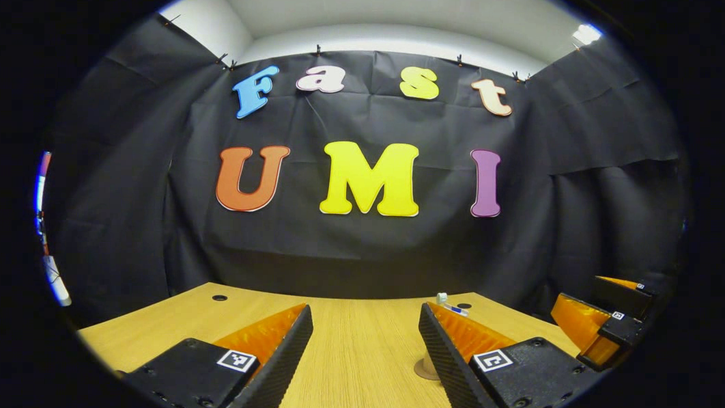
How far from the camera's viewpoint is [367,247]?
0.563 metres

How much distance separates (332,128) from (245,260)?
497 millimetres

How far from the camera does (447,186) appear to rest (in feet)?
1.912

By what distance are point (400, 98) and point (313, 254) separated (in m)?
0.571

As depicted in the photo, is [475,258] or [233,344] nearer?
[233,344]

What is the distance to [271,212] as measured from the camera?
570 millimetres

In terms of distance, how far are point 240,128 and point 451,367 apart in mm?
764

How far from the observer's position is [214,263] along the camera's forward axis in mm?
541

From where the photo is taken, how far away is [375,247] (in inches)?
22.23

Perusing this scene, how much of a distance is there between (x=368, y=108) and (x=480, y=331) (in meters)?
0.636

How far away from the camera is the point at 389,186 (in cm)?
57.0

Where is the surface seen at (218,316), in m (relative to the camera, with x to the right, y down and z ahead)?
(-0.343, 0.290, 0.364)

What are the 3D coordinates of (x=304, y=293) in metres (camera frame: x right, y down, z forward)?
(-0.168, 0.283, 0.552)

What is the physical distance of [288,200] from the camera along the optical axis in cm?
57.6

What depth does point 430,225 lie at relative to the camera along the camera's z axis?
1.898 feet

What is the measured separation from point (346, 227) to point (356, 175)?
15.7cm

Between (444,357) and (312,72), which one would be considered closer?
(444,357)

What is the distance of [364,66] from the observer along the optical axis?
60.8cm

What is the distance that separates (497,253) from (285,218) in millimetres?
658

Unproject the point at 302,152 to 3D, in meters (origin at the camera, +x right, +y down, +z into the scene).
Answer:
(-0.172, -0.169, 0.591)

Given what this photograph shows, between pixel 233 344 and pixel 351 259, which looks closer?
pixel 233 344
